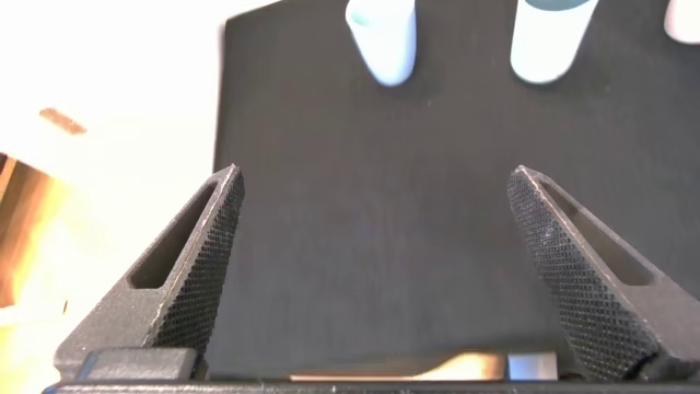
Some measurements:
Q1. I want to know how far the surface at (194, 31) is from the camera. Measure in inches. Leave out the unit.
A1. 22.1

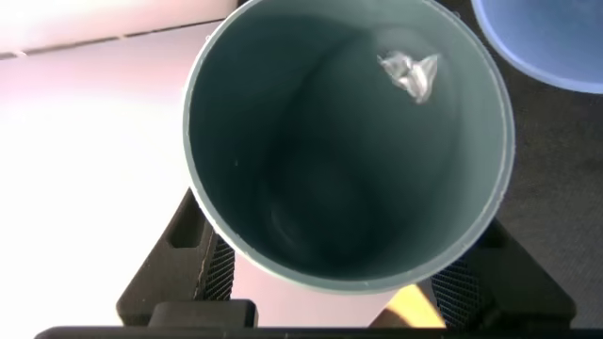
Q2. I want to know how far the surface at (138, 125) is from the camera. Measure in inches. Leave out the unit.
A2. 12.6

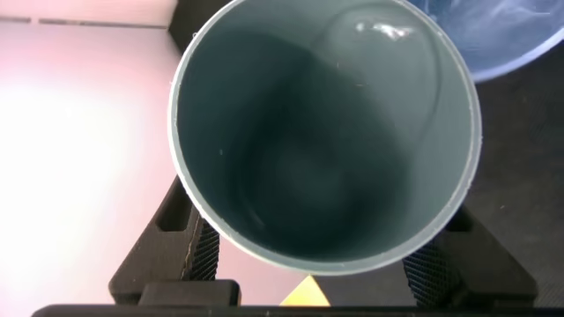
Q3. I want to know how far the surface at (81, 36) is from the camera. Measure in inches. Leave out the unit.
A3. 13.0

